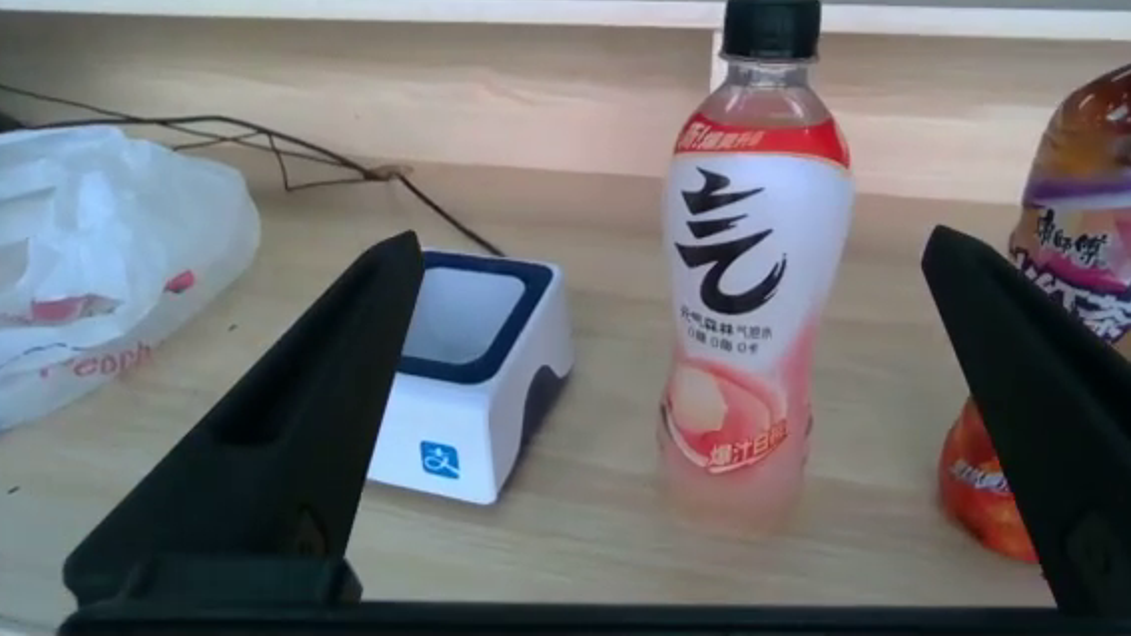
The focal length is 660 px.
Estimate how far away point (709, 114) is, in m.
0.207
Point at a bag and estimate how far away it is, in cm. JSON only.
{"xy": [124, 216], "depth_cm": 35.8}
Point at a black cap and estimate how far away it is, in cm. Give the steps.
Location: (772, 18)
Edges: (725, 25), (818, 25)
Apparent size = 818 − 725 = 93 px
True size ≈ 2.8 cm
Distance from the camera = focal length × true size ÷ apparent size = 660 × 2.8 ÷ 93 = 19.9 cm
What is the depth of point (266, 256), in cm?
50.8
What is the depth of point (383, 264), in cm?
10.6
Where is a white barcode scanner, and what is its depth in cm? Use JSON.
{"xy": [487, 353], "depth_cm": 29.1}
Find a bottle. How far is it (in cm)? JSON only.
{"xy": [758, 188], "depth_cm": 19.7}
